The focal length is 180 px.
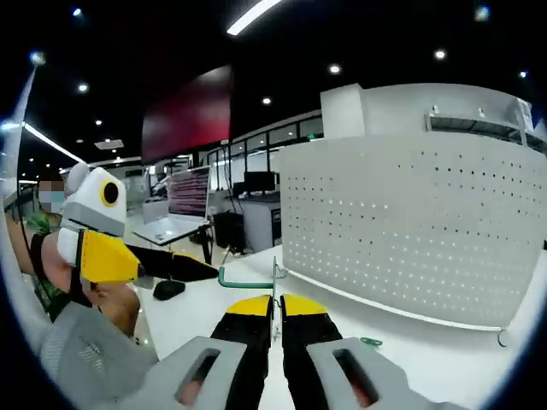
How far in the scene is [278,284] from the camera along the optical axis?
47.2 centimetres

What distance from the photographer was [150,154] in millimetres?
711

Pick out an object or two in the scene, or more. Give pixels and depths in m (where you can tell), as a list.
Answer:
- green hook (247, 284)
- pegboard (427, 239): 0.243 m

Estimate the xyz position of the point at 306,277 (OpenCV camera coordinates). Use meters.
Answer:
(0.088, 0.193, 0.503)

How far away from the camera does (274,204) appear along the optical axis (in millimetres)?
2365

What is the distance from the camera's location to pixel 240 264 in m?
0.61

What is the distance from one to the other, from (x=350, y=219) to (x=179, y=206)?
2.580 ft

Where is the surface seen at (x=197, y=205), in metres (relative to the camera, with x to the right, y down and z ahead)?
(-0.347, -0.027, 0.745)

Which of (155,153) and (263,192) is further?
(263,192)

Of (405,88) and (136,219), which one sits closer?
(405,88)

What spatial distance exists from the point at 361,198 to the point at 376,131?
265.2 cm

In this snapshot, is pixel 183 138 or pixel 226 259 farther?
pixel 226 259

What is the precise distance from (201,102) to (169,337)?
768mm

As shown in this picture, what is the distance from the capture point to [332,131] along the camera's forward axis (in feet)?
8.37

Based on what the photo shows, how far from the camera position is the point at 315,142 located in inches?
15.74

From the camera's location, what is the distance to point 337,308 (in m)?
0.35

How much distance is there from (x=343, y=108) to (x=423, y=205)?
8.985 ft

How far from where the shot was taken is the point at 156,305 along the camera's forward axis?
0.34 m
